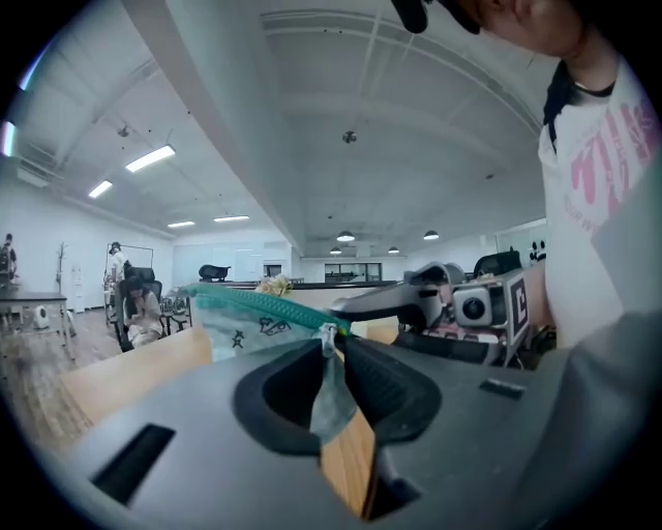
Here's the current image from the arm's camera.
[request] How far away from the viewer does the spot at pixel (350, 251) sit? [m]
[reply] 6.894 metres
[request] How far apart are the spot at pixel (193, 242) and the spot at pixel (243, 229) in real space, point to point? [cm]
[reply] 203.3 centimetres
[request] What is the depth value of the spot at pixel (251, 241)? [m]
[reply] 4.887 metres
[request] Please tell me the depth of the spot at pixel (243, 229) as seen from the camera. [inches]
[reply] 193.8 inches
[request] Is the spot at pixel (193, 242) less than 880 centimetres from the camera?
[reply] yes
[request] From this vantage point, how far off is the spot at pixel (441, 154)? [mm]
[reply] 2602 millimetres
